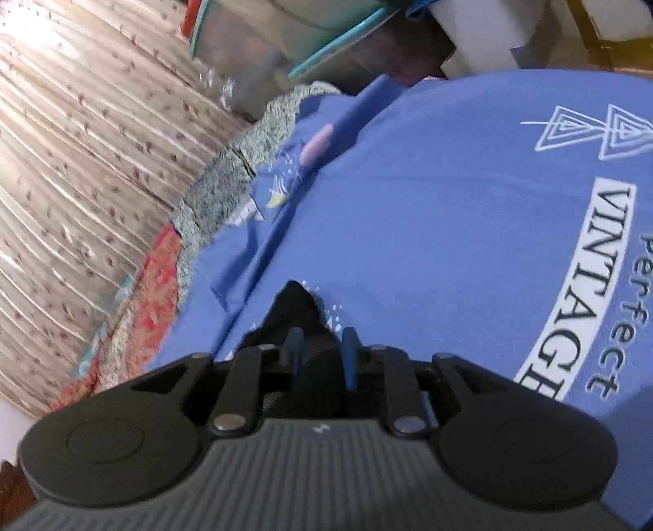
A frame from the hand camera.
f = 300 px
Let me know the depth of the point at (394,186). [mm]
Its depth is about 326 millimetres.
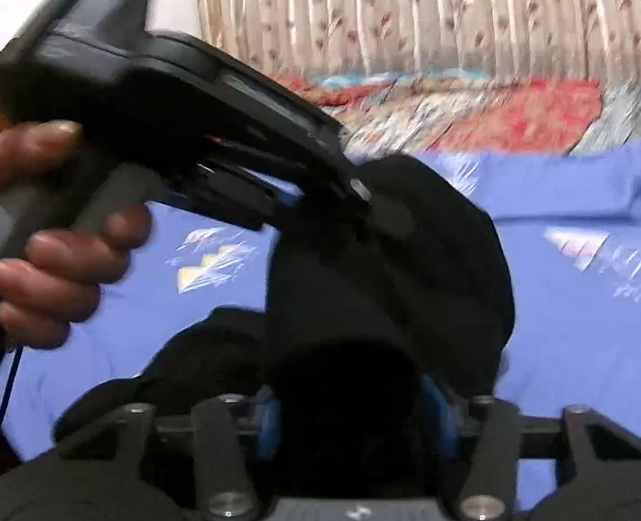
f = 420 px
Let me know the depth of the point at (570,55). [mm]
Its depth is about 1094 millimetres.
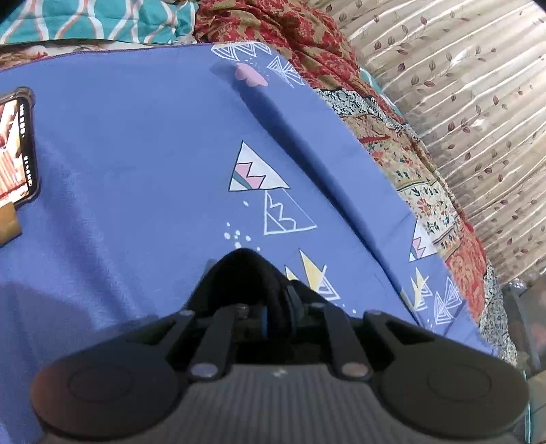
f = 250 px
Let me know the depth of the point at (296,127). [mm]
Its depth is about 377 millimetres.
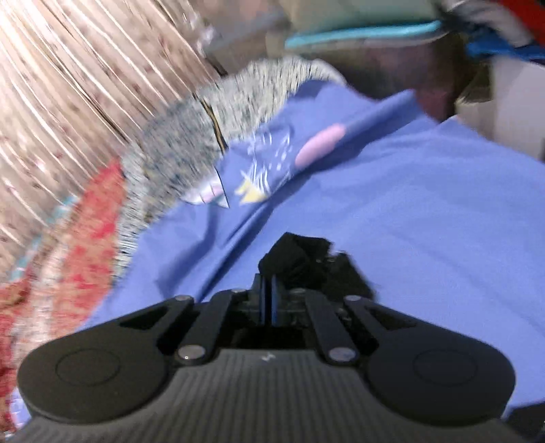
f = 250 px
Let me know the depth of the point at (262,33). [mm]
Its depth is about 576 millimetres.
